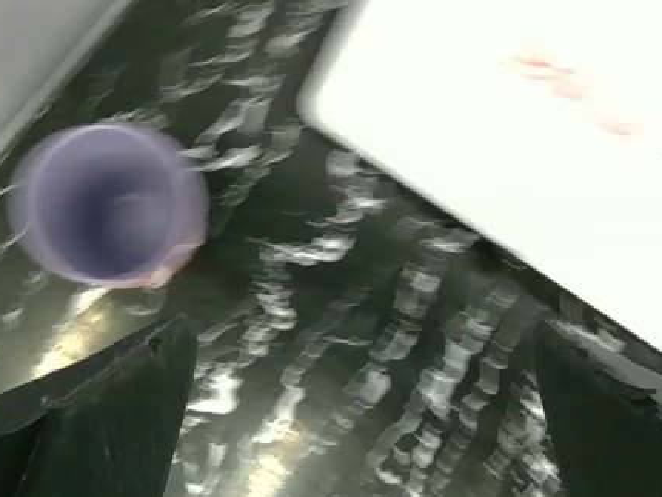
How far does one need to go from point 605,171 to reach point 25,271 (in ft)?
1.47

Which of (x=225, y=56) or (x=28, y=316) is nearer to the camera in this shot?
(x=28, y=316)

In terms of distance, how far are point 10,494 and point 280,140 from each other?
0.46 m

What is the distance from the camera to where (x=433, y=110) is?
0.47 m

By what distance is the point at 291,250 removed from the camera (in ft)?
1.67

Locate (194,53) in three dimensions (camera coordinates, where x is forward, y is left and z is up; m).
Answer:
(0.508, 0.112, 0.163)

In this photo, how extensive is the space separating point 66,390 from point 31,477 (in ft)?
0.06

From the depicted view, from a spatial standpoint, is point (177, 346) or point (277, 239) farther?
point (277, 239)

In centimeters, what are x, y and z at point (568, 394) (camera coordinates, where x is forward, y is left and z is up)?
(12.2, -5.0, -3.1)

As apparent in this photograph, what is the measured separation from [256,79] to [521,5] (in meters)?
0.23

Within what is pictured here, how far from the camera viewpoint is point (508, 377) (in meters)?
0.54

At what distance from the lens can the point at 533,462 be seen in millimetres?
540

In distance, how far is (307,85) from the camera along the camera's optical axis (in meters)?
0.53

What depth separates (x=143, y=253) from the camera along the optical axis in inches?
18.65

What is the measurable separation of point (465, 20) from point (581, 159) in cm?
13.8

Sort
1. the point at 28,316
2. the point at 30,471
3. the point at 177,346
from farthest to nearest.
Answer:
1. the point at 28,316
2. the point at 177,346
3. the point at 30,471

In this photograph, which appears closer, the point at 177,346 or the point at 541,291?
the point at 177,346

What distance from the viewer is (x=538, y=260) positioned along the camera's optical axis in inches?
20.47

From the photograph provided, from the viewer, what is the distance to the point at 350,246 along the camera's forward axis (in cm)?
52.1

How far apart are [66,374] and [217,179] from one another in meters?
0.41

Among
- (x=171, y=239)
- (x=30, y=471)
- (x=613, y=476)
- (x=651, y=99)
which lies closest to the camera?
(x=30, y=471)

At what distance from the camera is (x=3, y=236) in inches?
18.32

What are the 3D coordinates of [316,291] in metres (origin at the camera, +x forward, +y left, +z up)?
(0.511, 0.012, -0.036)
